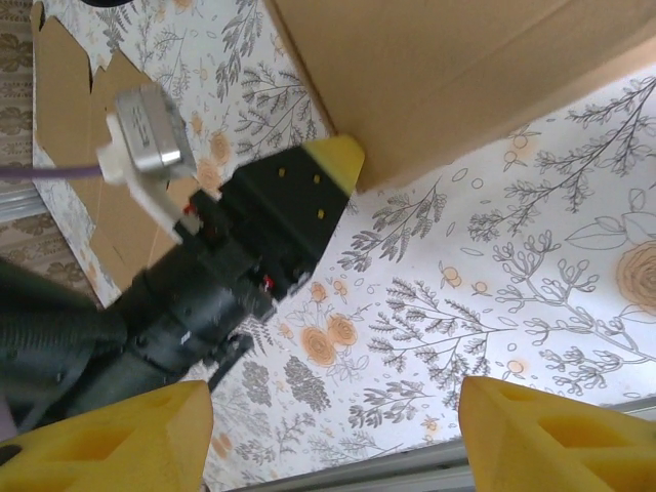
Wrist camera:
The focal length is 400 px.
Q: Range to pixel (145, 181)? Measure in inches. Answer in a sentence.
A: The depth is 7.4 inches.
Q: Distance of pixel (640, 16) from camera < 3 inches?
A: no
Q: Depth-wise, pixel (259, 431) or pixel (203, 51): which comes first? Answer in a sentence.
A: The closer one is pixel (203, 51).
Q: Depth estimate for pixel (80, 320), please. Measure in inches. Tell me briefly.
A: Depth: 6.6 inches.
